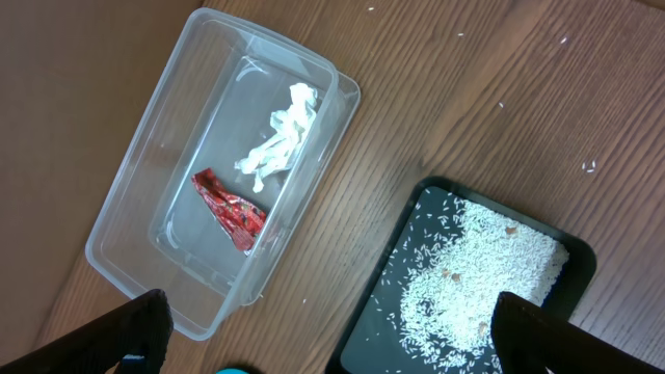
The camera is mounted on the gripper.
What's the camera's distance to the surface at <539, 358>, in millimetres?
75 millimetres
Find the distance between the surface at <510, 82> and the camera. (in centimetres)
38.3 centimetres
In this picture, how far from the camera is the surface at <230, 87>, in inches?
18.0 inches
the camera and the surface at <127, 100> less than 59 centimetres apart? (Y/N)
Y
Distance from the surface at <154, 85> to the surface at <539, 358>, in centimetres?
54.2 centimetres
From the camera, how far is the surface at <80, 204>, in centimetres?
47.6 centimetres
